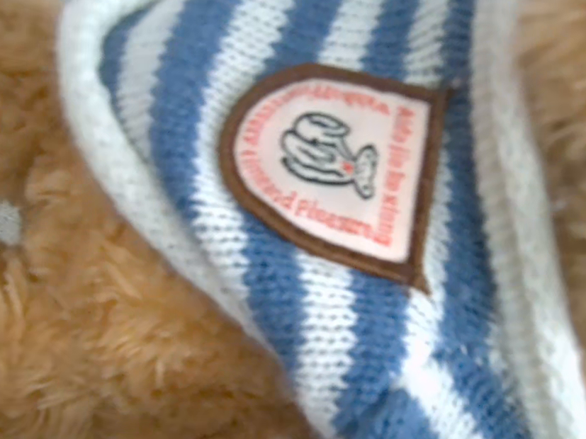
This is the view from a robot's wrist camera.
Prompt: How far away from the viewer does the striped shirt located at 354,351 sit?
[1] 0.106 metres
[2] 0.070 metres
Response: [2] 0.070 metres

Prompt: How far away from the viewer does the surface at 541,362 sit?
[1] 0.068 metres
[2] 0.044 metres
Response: [1] 0.068 metres

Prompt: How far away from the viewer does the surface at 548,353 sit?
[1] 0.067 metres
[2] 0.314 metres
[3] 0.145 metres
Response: [1] 0.067 metres

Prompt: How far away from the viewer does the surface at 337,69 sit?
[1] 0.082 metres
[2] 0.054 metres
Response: [1] 0.082 metres

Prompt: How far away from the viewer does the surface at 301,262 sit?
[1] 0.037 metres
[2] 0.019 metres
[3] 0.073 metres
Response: [3] 0.073 metres

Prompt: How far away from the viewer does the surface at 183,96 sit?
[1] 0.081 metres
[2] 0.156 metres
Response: [1] 0.081 metres

